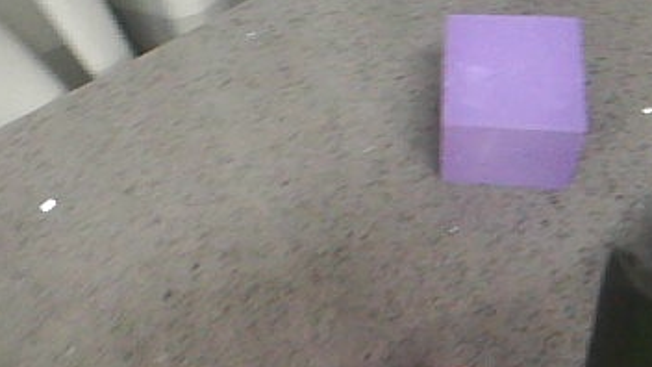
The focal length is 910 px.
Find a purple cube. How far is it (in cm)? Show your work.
Position in the image: (512, 106)
Edges: (514, 15), (514, 184)
Apparent size = 184 - 15 = 169 px
Real size ≈ 7.9 cm
Distance from the camera = focal length × real size / apparent size = 910 × 7.9 / 169 = 42.5 cm
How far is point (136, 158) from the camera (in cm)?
47.2
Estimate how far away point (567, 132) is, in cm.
38.3
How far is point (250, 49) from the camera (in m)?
0.50
